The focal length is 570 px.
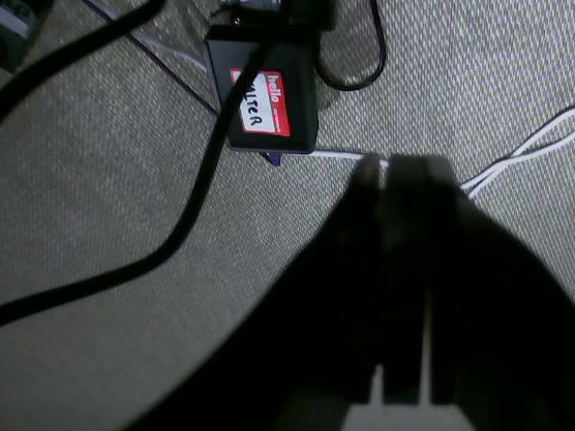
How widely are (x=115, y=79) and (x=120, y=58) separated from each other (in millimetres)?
31

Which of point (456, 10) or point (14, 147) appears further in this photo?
point (14, 147)

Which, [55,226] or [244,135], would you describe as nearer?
[244,135]

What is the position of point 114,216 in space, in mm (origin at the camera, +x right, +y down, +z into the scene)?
(-241, 4, 901)

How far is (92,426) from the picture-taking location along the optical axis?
4.765 feet

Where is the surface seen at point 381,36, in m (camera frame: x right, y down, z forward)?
(0.105, -0.196, 0.627)

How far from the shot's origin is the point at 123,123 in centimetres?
77.3

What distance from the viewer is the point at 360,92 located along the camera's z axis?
681 mm

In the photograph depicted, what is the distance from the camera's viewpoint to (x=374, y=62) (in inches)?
25.54

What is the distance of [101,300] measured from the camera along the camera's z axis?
3.492 feet

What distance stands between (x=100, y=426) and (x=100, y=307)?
514 mm

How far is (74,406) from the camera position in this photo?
4.539 feet

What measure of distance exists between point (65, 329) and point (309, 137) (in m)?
0.731

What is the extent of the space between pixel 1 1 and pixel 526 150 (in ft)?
1.984

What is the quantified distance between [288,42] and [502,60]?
0.243 m

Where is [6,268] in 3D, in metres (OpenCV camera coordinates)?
(-0.438, 0.089, 1.030)

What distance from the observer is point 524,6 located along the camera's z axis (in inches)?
22.40

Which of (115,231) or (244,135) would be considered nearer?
(244,135)

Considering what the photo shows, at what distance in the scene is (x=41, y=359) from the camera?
4.054ft

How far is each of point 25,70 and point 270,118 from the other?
0.307 meters

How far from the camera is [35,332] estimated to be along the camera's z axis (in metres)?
1.164
